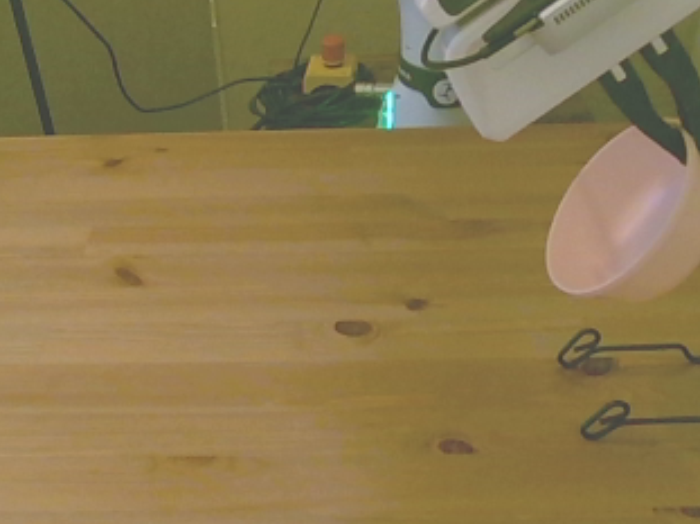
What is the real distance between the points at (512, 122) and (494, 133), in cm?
1.2
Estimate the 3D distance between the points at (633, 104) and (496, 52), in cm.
8.9
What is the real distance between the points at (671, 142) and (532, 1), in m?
0.125
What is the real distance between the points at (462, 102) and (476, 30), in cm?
4.4
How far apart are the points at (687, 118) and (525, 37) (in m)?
0.111
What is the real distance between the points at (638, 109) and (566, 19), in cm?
7.3
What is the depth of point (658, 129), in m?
0.533
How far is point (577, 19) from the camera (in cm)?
50.6
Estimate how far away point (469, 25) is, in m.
0.502
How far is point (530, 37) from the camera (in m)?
0.513
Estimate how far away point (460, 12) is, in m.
0.494
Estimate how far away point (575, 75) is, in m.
0.517
